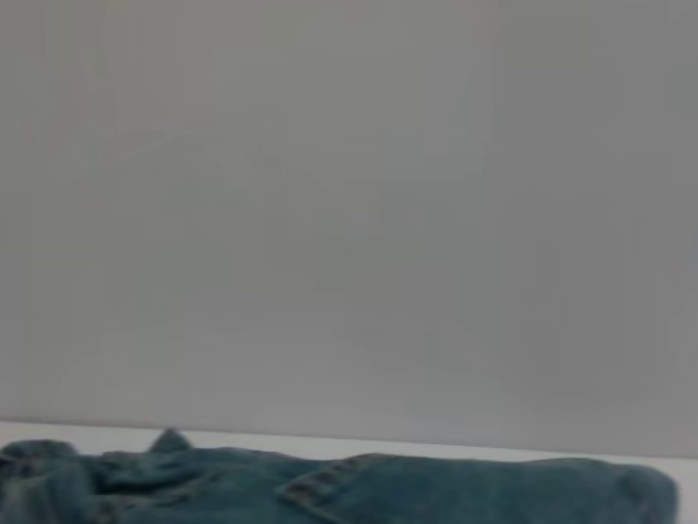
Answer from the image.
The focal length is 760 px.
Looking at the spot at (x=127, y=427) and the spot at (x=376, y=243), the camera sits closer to the spot at (x=376, y=243).
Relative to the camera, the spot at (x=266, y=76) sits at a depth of 46.5 centimetres.
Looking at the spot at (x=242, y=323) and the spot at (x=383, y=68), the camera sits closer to the spot at (x=383, y=68).
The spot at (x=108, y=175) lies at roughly 54.9 centimetres from the camera.
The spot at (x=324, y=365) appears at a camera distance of 49.1 centimetres.
